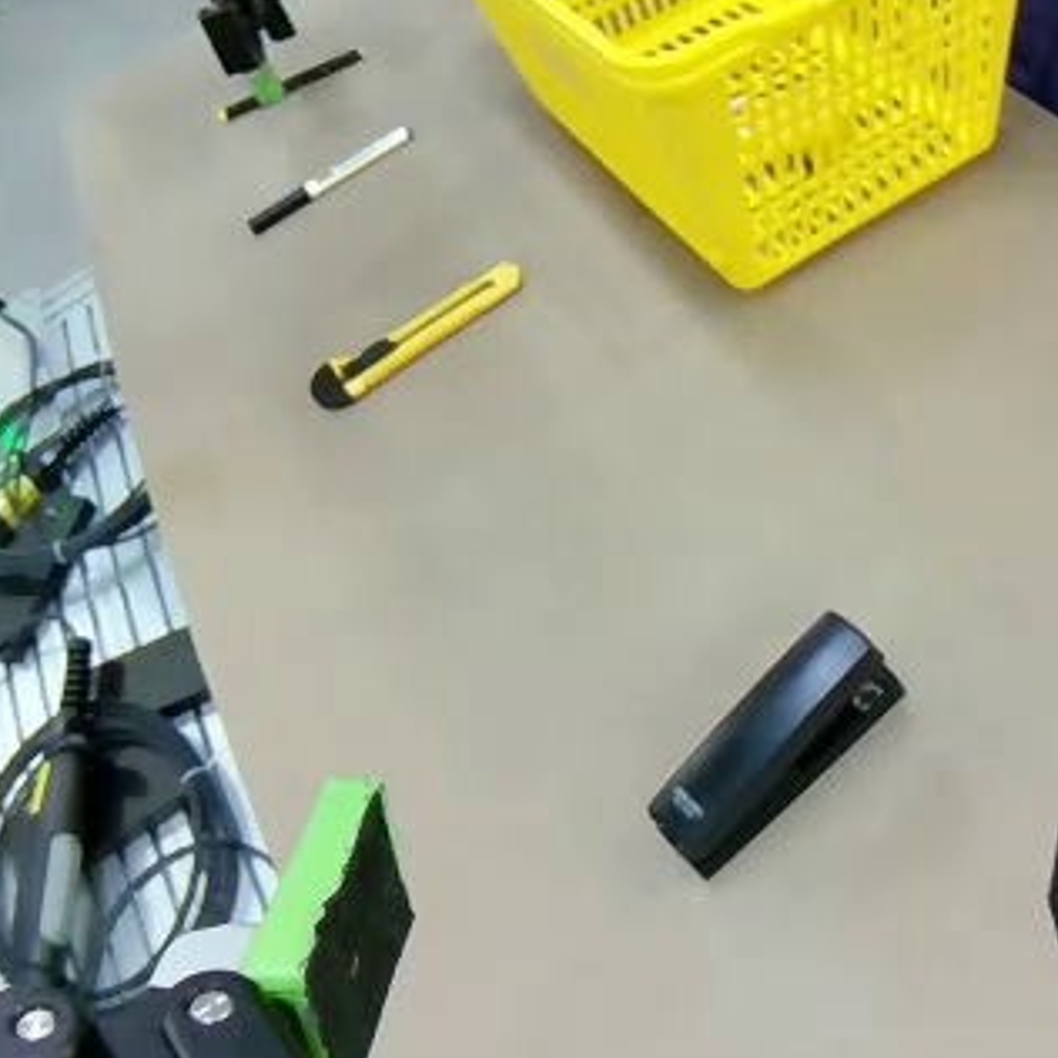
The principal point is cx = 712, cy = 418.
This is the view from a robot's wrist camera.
1. Estimate the offset from the camera to the black stapler in centimetres, expressed along x right, y up, z backward.
(4.8, -10.6, -47.3)
